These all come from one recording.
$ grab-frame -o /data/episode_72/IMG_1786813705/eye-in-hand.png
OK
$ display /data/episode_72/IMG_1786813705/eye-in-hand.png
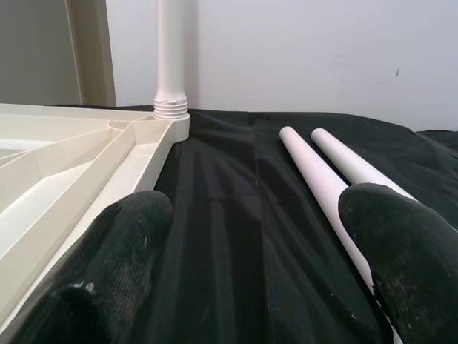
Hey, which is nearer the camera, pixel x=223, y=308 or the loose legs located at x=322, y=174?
pixel x=223, y=308

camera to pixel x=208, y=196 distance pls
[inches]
~12.0 inches

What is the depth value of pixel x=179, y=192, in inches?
~12.3 inches

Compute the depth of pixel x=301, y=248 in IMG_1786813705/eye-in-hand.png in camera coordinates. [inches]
~9.2 inches

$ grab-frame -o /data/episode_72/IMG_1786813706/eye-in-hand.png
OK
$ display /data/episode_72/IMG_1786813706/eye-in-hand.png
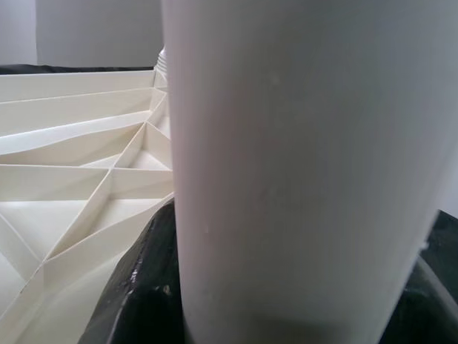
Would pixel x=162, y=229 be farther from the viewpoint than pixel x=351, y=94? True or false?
true

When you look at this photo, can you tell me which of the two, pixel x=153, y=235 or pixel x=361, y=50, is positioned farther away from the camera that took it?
pixel x=153, y=235

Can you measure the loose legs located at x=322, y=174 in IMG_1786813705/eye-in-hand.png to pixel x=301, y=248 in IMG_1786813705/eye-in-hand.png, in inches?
~4.3 inches

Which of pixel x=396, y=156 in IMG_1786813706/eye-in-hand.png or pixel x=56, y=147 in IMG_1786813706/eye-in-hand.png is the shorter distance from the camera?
pixel x=396, y=156 in IMG_1786813706/eye-in-hand.png

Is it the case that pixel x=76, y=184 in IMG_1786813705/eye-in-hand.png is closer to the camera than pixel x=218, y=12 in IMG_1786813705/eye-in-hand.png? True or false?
true

